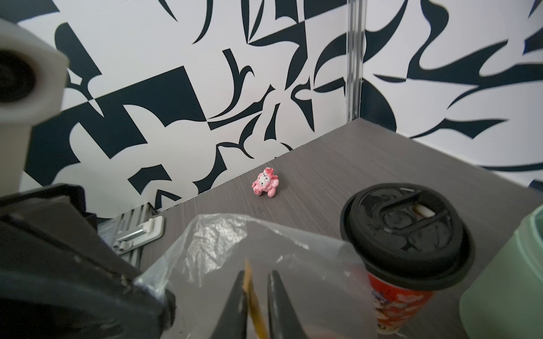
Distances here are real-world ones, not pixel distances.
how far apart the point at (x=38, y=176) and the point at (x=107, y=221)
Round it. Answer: 19 centimeters or so.
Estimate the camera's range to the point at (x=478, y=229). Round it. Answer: The depth is 29 centimeters.
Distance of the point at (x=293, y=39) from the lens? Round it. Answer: I'd estimate 51 centimeters.
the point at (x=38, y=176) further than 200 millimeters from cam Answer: yep
